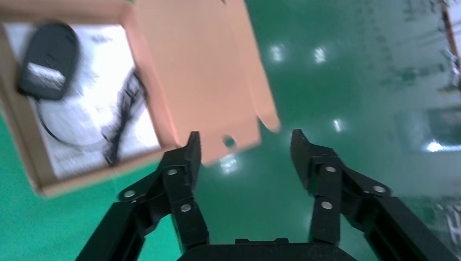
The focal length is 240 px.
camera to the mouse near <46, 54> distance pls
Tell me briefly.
I'd say 29.7cm.
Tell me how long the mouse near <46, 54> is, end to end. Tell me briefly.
It comes to about 10.6cm.
